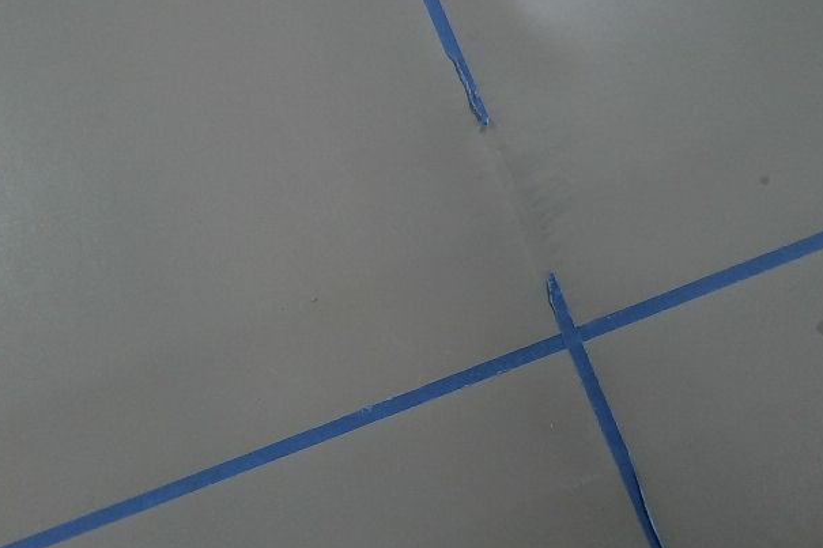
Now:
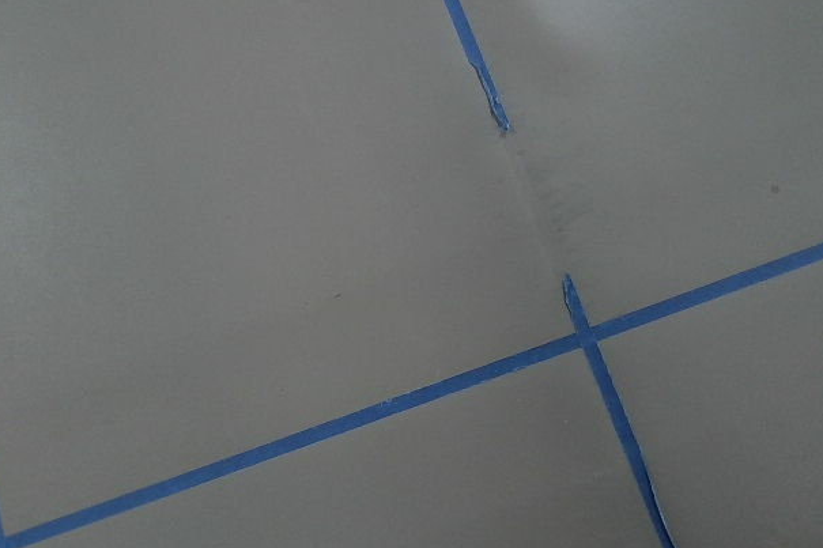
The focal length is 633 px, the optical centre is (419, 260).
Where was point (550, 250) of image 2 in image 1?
[533, 249]
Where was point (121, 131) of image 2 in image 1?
[89, 134]
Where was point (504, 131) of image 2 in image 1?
[483, 125]
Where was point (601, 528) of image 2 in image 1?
[590, 534]
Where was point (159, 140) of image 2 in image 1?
[128, 143]
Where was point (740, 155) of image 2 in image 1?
[728, 146]
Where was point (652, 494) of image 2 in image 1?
[641, 498]
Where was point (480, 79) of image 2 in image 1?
[458, 72]
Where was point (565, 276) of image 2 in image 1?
[549, 275]
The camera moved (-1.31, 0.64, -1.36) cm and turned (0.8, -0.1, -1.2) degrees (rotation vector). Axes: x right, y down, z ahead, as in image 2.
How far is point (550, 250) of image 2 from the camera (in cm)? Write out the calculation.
Same point in image 1: (533, 249)
Lens distortion: small
With the camera's turn undone = (533, 249) rotated by (-0.8, 0.1, 1.2) degrees = (534, 260)
Parallax in x = 534 - 550 = -16 px
Pixels from centre = 534 - 419 = 115 px
Depth = (focal length · move right - pixels from centre · move ahead) / parallax = (633 · (-1.31) - 115 · (-1.36)) / (-16) = (-829.23 - (-156.4)) / (-16) = -672.83 / (-16) = 42.1 cm
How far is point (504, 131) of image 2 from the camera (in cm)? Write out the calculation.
Same point in image 1: (483, 125)
Lens distortion: small
With the camera's turn undone = (483, 125) rotated by (-0.8, 0.1, 1.2) degrees = (487, 136)
Parallax in x = 487 - 504 = -17 px
Pixels from centre = 487 - 419 = 68 px
Depth = (focal length · move right - pixels from centre · move ahead) / parallax = (633 · (-1.31) - 68 · (-1.36)) / (-17) = (-829.23 - (-92.48)) / (-17) = -736.75 / (-17) = 43.3 cm
